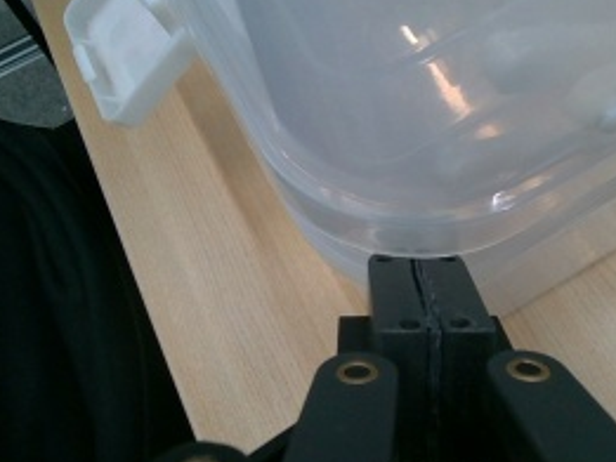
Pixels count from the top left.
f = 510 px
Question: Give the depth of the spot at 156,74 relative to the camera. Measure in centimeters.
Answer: 18.8

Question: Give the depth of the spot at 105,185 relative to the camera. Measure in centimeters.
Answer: 27.6

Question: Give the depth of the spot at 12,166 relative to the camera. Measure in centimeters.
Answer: 30.2

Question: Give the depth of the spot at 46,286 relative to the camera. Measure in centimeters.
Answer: 25.4

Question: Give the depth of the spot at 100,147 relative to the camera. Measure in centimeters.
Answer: 28.7

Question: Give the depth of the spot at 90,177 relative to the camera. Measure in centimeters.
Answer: 30.7

